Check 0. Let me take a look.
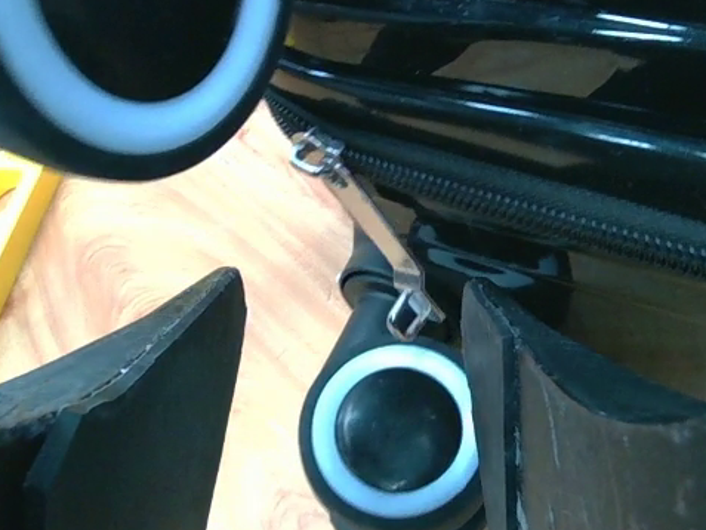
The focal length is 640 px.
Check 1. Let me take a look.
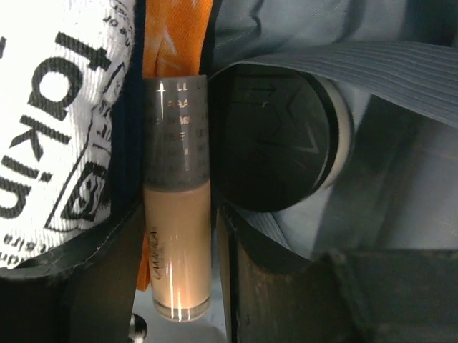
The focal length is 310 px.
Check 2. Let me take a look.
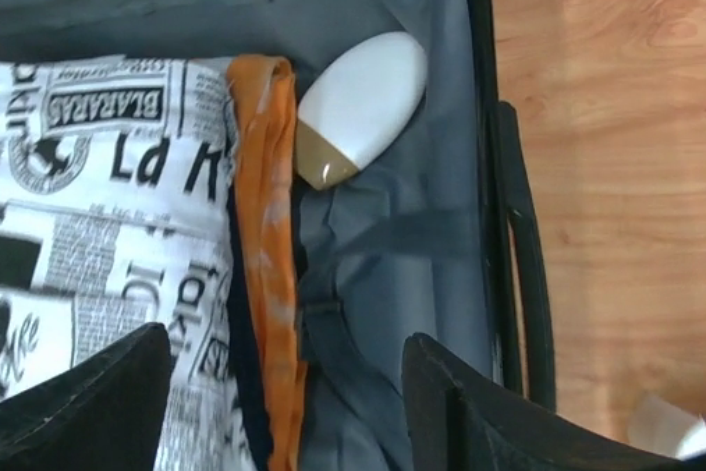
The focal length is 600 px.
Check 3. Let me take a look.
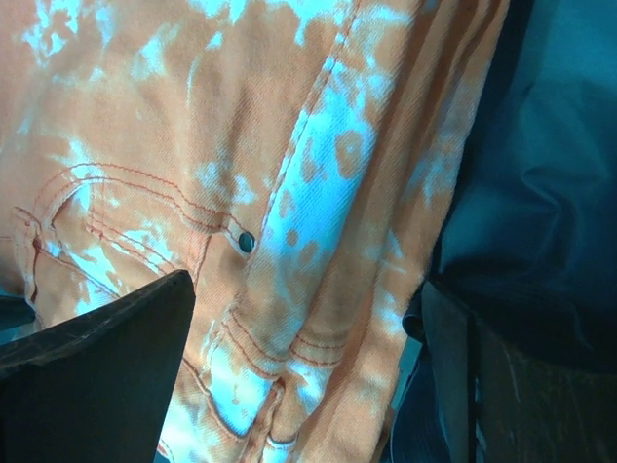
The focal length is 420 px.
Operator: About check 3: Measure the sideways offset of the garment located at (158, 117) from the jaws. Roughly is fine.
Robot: Left by 5 centimetres.
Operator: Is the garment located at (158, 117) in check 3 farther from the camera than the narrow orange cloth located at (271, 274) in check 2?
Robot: No.
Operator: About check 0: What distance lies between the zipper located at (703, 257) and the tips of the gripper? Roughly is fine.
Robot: Approximately 7 centimetres.
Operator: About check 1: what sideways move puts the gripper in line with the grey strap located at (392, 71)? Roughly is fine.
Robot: Right by 7 centimetres.
